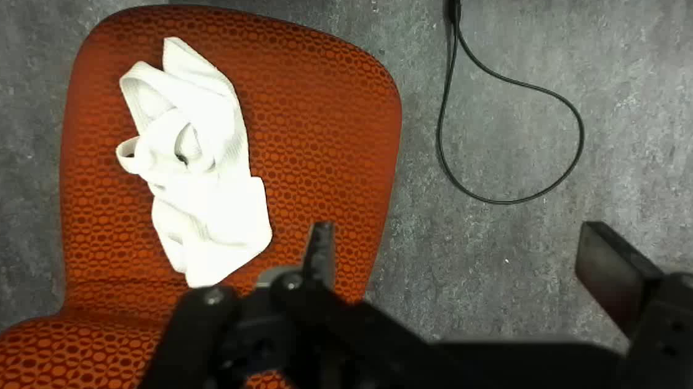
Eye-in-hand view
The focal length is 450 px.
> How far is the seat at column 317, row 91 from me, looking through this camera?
Roughly 705 millimeters.
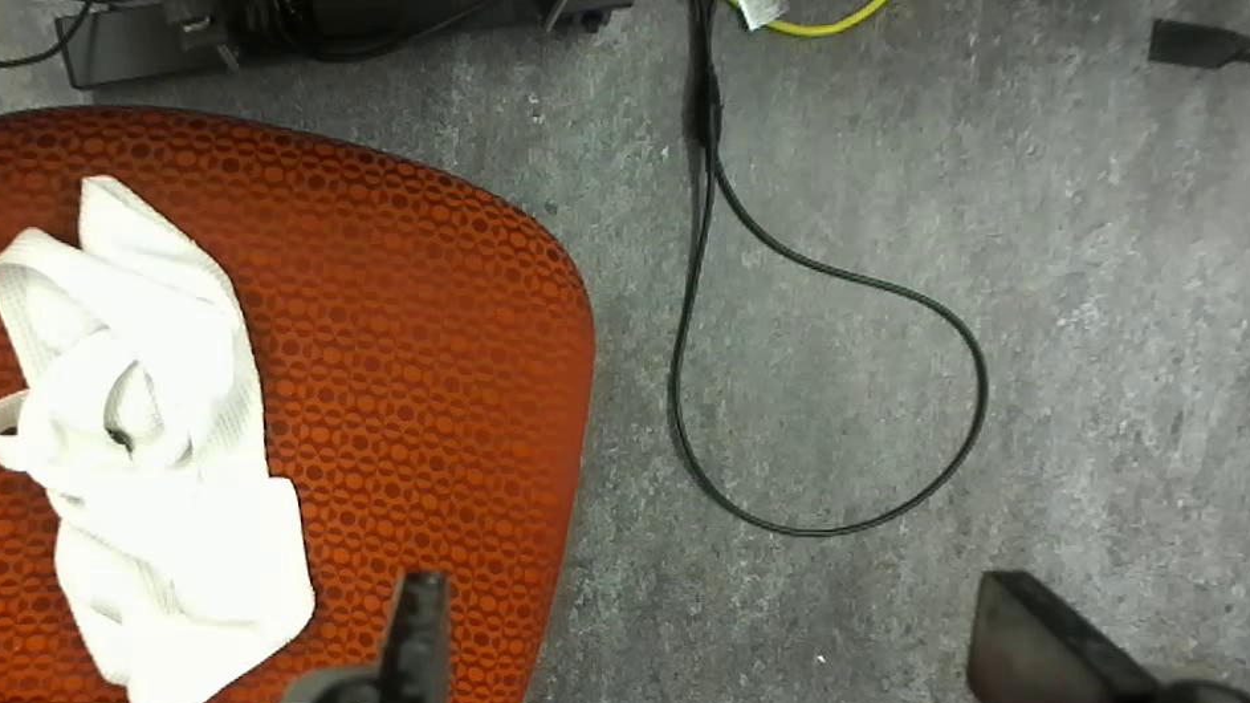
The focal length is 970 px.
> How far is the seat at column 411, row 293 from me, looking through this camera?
Roughly 705 millimeters.
